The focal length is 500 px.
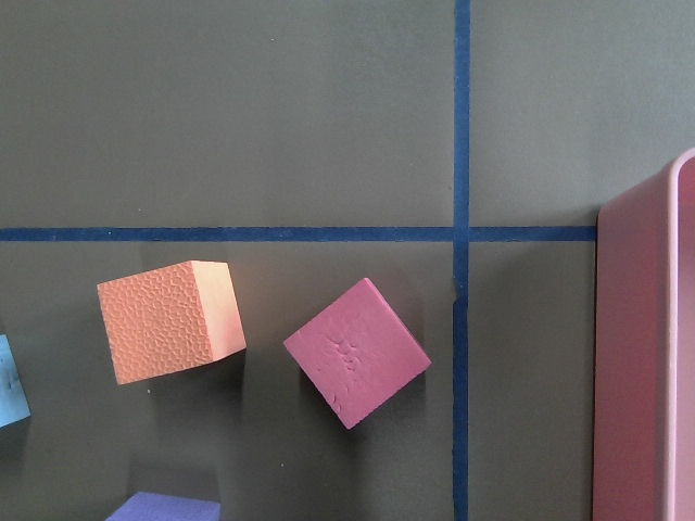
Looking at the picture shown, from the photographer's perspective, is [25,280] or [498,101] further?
[25,280]

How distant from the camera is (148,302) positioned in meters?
0.29

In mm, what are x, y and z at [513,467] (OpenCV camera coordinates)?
(108, 137, 330)

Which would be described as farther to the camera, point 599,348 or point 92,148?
point 92,148

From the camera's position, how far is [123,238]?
35.5cm

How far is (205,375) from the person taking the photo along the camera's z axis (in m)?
0.35

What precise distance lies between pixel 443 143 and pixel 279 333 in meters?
0.17

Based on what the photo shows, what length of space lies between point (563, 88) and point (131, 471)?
0.39 meters

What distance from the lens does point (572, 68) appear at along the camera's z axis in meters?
0.33

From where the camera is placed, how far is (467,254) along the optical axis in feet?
1.10

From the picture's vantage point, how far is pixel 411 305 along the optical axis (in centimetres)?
33.7

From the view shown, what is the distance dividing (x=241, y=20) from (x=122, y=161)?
0.13m

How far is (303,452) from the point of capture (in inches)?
13.42

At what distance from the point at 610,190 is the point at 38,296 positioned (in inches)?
15.83

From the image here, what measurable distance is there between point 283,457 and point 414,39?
0.30 metres

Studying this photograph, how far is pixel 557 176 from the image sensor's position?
33.2 cm

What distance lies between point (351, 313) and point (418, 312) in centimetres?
7.1

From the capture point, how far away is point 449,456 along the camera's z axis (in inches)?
13.12

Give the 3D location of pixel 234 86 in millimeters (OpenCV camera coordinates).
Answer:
(-80, -121, 351)

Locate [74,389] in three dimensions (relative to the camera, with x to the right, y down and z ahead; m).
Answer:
(-0.195, 0.093, 0.355)

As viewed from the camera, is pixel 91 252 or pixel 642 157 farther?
pixel 91 252
